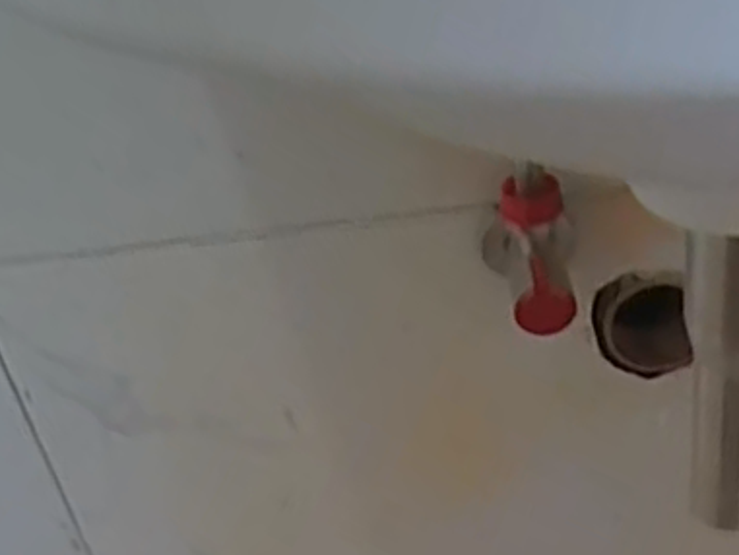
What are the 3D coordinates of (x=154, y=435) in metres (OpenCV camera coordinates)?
(-0.114, 0.086, 0.629)

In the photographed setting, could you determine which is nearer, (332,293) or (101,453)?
(332,293)

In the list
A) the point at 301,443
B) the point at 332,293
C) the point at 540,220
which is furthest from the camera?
the point at 301,443

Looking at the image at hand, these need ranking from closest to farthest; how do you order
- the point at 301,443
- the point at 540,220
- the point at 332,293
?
the point at 540,220
the point at 332,293
the point at 301,443

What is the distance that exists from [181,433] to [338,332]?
11.6 centimetres

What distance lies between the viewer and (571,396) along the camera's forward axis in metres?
0.604

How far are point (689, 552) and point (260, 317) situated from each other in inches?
11.89

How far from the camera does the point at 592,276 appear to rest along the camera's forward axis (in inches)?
22.29

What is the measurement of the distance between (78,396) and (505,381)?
0.221 m

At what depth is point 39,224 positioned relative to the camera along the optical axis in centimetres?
56.4

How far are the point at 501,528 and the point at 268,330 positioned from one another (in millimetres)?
198

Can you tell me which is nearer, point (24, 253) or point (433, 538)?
point (24, 253)

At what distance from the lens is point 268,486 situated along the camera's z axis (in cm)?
64.3

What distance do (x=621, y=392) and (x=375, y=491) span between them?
0.510 feet

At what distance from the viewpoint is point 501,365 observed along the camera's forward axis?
0.594 meters

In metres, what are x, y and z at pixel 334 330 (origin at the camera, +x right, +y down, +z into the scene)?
(-0.017, 0.027, 0.574)

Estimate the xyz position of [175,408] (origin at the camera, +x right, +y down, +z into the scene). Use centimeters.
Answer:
(-10.0, 7.0, 61.7)

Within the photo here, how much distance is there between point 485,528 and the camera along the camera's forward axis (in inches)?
26.37

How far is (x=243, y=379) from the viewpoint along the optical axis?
0.602 meters

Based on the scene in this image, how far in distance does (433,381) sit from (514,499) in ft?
0.352

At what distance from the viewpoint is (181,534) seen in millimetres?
672

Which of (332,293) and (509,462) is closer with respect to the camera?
(332,293)

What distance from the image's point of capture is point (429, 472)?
2.114 ft
